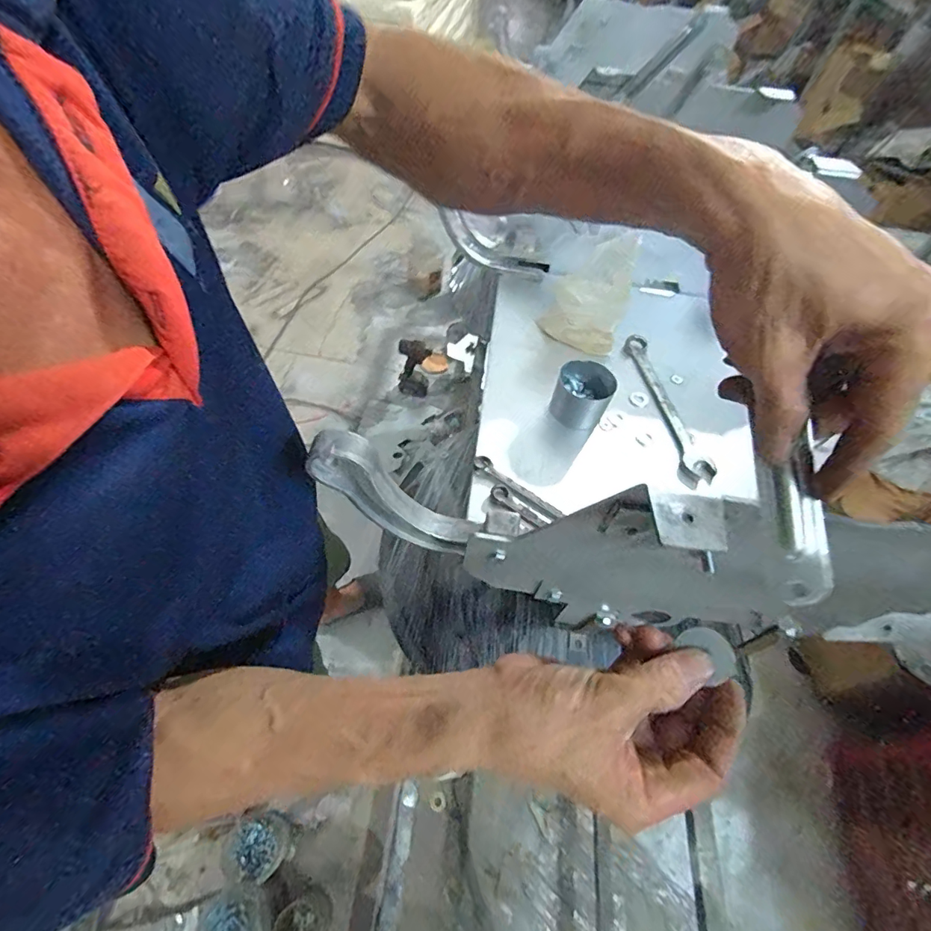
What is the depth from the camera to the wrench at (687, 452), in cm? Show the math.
Edges: (626, 338), (707, 485)
Actual span parallel to the image plane ≈ 20.6 cm
Span in pixels = √((707 − 626)² + (485 − 338)²) = 168 px
Focal length ≈ 480 px
Distance = focal length × actual span / span in pixels = 480 × 20.6 / 168 = 58.9 cm
